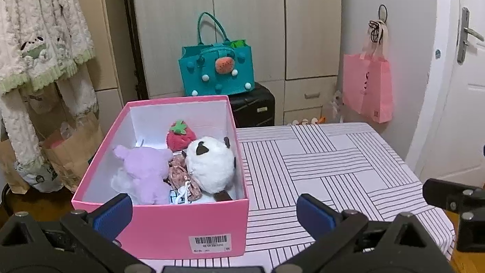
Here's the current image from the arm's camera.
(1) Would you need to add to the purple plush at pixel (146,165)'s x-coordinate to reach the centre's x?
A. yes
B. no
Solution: A. yes
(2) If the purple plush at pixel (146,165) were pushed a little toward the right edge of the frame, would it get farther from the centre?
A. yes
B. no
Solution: B. no
